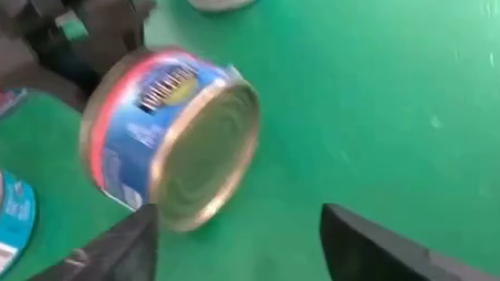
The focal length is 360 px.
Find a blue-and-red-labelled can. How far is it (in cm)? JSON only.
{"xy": [169, 126], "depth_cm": 13.5}
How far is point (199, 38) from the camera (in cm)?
27.8
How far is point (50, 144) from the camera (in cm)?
27.7
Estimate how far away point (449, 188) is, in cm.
16.6
